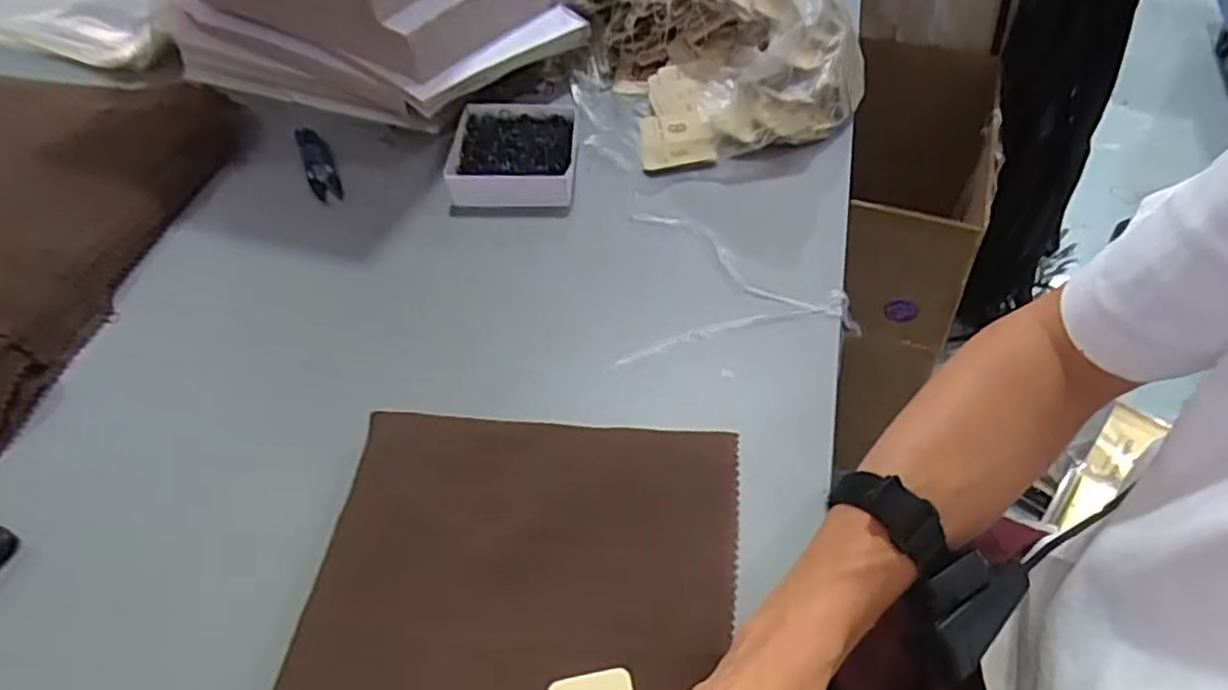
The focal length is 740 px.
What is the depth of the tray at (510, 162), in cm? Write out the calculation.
Edges: (447, 158), (576, 158)
True size: about 11.0 cm
Size in the image = 576 - 447 = 129 px
Depth = focal length * true size / size in the image = 740 * 11.0 / 129 = 63.1 cm
